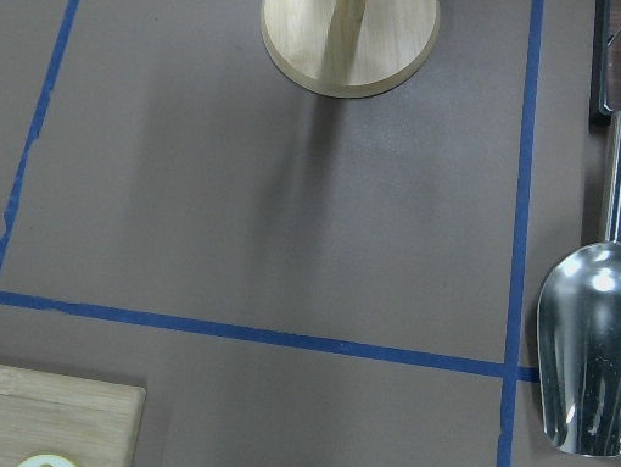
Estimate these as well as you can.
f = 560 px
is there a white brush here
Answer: No.
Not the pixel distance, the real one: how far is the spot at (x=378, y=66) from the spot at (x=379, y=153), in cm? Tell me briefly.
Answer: Roughly 7.1cm.
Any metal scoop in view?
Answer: Yes.
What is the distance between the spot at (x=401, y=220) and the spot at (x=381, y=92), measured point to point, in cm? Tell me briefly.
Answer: Looks like 10.9cm.
